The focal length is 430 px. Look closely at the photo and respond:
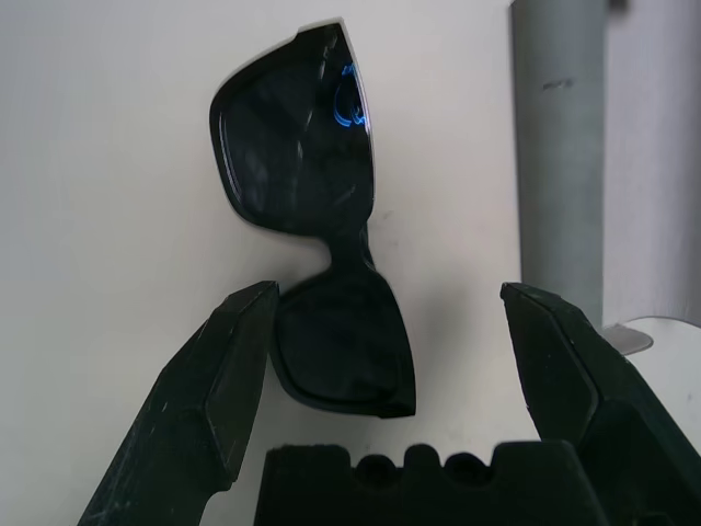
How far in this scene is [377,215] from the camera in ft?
0.546

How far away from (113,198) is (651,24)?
22.0cm

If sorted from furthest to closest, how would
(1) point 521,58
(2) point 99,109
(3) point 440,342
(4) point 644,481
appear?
(3) point 440,342, (1) point 521,58, (2) point 99,109, (4) point 644,481

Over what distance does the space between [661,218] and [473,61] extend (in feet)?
0.413

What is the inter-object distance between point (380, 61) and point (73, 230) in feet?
0.387

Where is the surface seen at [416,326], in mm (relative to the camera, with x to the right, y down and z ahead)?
(30, 27, 184)

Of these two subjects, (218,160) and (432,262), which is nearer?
(218,160)

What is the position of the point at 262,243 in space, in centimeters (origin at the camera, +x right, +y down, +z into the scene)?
(-3.0, -0.7, 15.6)

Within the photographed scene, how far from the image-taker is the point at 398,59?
0.155 meters

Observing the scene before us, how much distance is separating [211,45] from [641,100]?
0.586 ft

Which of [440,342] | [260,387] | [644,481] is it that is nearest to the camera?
[644,481]

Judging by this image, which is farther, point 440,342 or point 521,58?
point 440,342

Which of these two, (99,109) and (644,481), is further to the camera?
(99,109)

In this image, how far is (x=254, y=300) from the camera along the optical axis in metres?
0.108

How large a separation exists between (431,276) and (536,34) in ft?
0.330

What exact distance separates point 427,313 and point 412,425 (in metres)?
0.054

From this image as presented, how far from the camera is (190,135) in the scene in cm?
14.1

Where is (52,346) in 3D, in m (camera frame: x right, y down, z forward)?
(-0.099, 0.028, 0.144)

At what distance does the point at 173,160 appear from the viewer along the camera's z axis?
0.141 metres

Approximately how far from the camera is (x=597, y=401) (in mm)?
79

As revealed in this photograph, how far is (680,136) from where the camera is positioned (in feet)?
0.649

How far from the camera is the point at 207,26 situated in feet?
0.442

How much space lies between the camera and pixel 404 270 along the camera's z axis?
0.175 meters
